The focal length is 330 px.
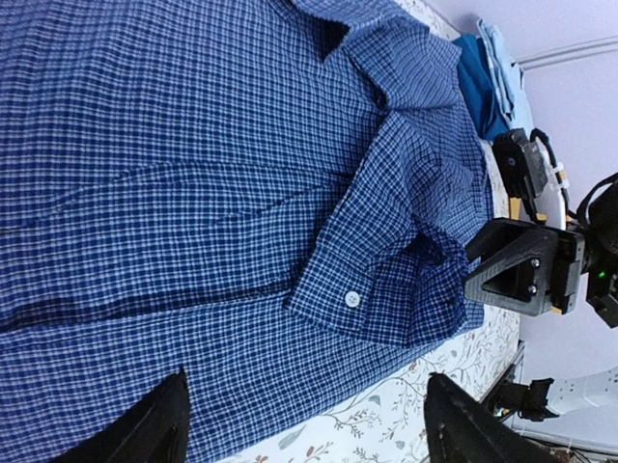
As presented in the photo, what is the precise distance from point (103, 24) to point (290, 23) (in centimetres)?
15.4

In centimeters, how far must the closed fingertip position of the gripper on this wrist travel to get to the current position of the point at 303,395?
16.0

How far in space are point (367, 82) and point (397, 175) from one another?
0.105m

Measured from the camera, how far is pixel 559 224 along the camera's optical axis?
233mm

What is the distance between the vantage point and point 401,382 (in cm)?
33.7

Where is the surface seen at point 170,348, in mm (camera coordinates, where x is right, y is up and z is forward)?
(-81, -73, 177)

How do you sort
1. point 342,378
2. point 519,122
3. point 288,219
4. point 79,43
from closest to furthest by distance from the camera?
point 79,43
point 288,219
point 342,378
point 519,122

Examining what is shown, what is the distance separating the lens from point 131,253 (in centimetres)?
16.9

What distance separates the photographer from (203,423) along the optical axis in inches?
7.11

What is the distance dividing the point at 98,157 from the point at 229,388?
0.553ft

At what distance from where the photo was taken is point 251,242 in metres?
0.215

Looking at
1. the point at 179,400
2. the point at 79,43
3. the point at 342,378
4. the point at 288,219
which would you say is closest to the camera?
the point at 179,400

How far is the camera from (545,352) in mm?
673

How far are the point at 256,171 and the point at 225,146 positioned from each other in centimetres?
2.8

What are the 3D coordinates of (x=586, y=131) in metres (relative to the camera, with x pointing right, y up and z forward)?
(0.676, 0.230, 0.570)

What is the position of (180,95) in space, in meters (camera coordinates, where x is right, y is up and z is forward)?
(-0.082, 0.086, 0.192)

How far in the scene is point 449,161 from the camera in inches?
13.28

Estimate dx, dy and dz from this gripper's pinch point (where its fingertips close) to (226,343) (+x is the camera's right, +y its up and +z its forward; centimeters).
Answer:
(-5.2, -2.4, 10.8)

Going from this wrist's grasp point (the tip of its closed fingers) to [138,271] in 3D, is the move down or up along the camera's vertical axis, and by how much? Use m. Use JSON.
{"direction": "up", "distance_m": 0.026}

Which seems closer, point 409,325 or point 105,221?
point 105,221

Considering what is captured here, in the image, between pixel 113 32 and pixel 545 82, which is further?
pixel 545 82

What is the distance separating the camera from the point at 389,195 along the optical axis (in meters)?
0.270

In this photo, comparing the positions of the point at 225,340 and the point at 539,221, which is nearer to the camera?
the point at 225,340

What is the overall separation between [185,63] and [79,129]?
3.33 inches

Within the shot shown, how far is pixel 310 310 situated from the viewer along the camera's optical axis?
236mm

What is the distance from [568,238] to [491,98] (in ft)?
1.156

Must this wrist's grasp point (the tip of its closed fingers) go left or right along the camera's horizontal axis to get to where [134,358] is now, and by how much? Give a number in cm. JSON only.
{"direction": "left", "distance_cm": 9.9}
